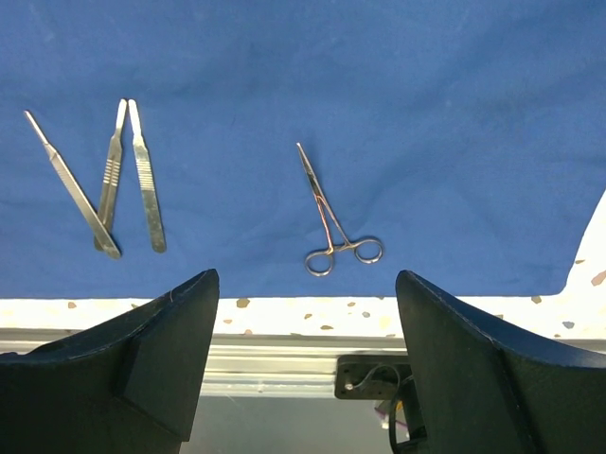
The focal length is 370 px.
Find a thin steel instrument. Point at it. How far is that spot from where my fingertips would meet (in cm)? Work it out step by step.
Where the fingertips would meet: at (307, 277), depth ≈ 14.9 cm
Thin steel instrument: at (62, 169), depth ≈ 26.3 cm
Ahead = object depth − fingertip depth = 26.3 − 14.9 = 11.4 cm
Right of the fingertips ≈ -17.6 cm
Down from the fingertips ≈ -6.3 cm
Distance = √(ahead² + right² + down²) = √(11.4² + (-17.6)² + (-6.3)²) = 21.9 cm
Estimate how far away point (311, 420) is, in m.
0.472
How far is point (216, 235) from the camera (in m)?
0.297
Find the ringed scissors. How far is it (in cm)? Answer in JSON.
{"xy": [323, 203], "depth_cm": 27.8}
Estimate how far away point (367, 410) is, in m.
0.460
